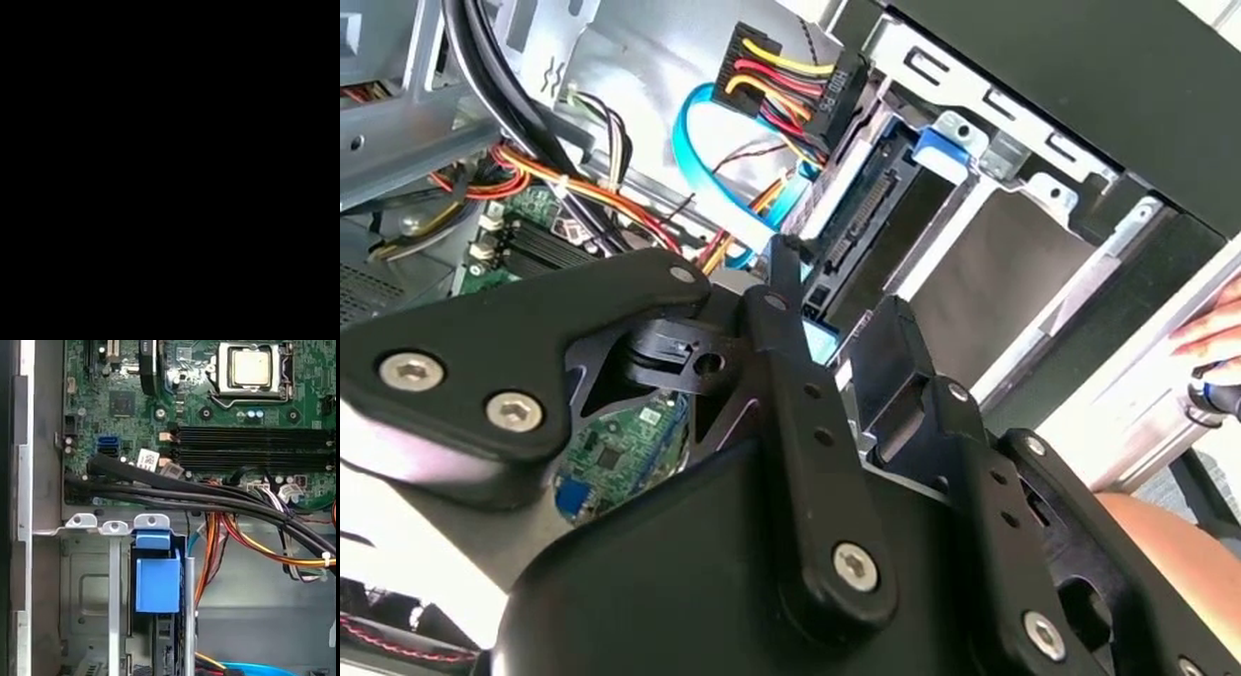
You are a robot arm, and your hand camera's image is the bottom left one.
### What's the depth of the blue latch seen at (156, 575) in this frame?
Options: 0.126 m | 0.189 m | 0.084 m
0.189 m

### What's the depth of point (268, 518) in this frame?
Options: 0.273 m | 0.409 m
0.273 m

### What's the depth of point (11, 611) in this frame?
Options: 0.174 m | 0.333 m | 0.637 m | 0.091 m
0.174 m

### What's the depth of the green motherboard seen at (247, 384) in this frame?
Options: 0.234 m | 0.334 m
0.334 m

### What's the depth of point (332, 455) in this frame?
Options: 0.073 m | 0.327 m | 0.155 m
0.327 m

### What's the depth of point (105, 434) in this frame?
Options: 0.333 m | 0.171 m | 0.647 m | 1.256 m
0.333 m

